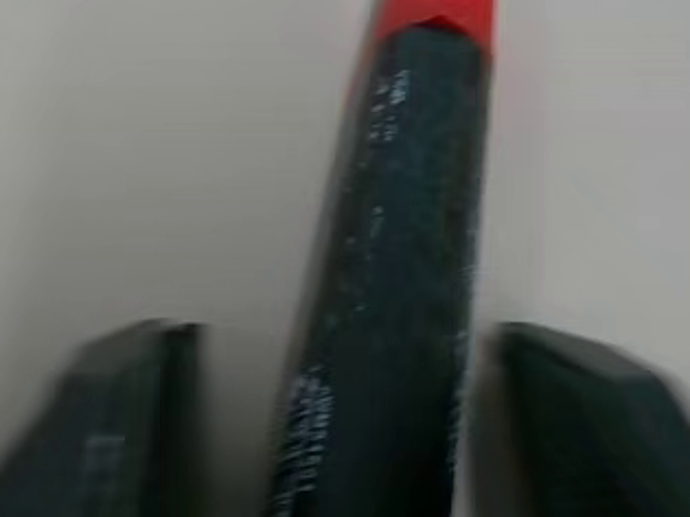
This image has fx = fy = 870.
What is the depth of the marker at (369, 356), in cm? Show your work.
Physical size ≈ 1.8 cm
Opposite edges: (294, 350), (468, 366)
Size in pixels = √((468 - 294)² + (366 - 350)²) = 175 px
Distance from the camera = focal length · physical size / size in pixels = 870 · 1.8 / 175 = 8.9 cm
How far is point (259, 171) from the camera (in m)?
0.113
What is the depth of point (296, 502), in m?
0.078
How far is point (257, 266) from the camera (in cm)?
10.8
